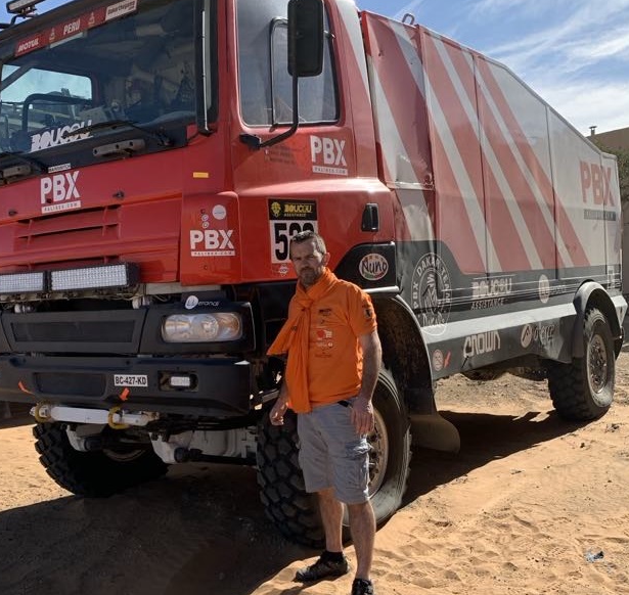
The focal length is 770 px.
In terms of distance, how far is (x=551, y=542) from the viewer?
14.2 feet

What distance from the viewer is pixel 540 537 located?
442cm

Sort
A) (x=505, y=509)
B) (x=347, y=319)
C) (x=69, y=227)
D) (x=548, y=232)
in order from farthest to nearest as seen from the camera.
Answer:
(x=548, y=232), (x=505, y=509), (x=69, y=227), (x=347, y=319)

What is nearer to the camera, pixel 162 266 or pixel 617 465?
pixel 162 266

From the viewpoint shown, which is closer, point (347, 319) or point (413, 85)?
point (347, 319)

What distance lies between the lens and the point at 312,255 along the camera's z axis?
11.4 ft

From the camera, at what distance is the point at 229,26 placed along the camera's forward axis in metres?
3.75

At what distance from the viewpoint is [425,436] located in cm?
572

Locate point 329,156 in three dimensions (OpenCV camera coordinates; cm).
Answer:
(8, -77, 418)

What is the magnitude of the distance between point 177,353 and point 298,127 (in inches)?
52.4

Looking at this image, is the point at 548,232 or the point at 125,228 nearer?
the point at 125,228

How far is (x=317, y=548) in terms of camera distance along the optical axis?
4233 millimetres

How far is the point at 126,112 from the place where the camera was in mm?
4024

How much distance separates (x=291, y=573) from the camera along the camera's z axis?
4.04 meters

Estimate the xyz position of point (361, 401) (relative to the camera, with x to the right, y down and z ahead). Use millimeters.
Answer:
(212, 469, 3475)

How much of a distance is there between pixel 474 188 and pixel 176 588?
3.35m

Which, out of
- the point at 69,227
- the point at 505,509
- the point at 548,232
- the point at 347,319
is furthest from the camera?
the point at 548,232

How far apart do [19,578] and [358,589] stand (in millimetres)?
1919

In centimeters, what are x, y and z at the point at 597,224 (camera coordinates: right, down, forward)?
(282, -73, 769)

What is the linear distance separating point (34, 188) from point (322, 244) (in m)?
1.84

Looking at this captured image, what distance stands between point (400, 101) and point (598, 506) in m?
2.84

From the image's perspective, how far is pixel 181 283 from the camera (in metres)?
3.70

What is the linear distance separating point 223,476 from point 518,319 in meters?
2.58
